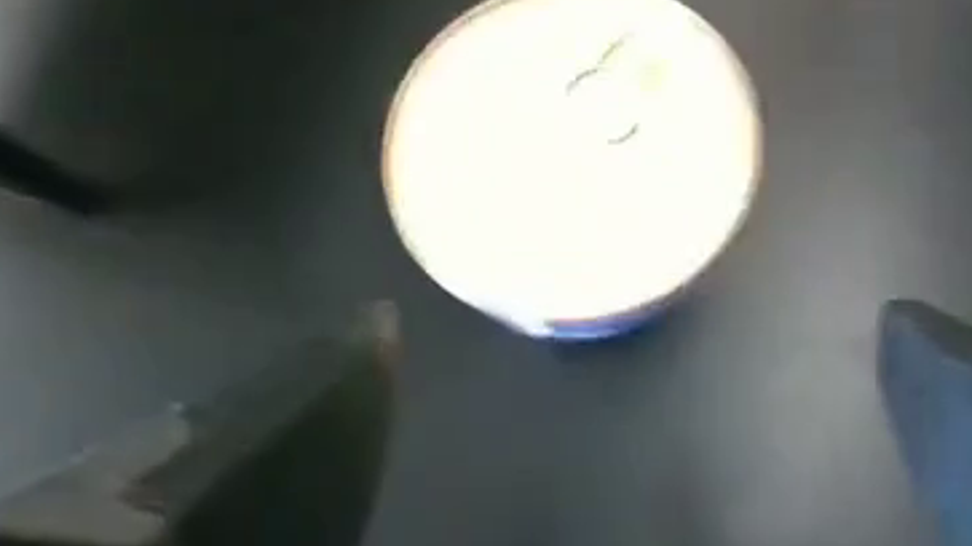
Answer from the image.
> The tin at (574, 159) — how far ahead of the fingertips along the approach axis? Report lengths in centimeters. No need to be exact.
The remaining forward travel before the fingers are even with the tin at (574, 159) is 9 cm.
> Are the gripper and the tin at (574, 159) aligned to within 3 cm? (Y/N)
Y
